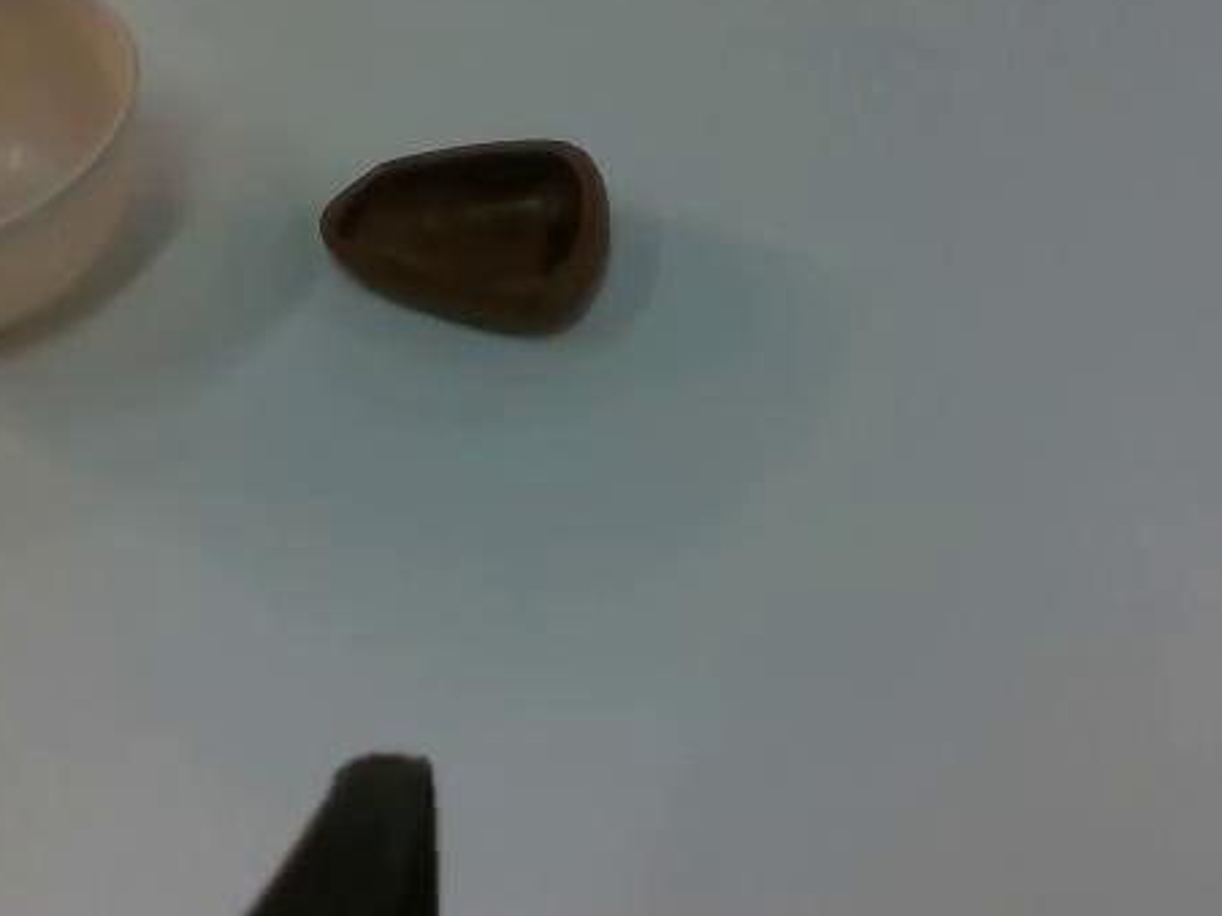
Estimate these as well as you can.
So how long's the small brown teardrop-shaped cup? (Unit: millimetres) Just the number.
93
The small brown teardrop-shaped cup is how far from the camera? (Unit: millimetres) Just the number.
552
